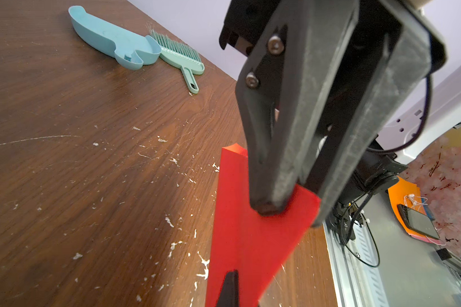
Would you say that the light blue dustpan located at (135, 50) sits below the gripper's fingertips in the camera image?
No.
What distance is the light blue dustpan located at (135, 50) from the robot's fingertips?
About 0.367 m.
